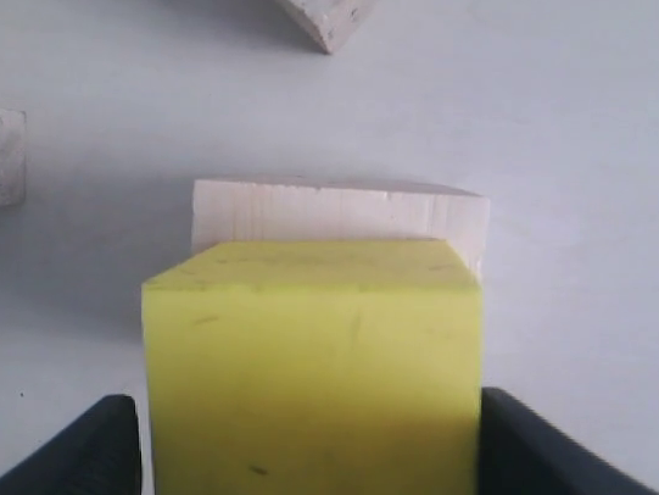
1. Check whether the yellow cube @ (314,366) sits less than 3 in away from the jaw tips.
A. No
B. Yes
B
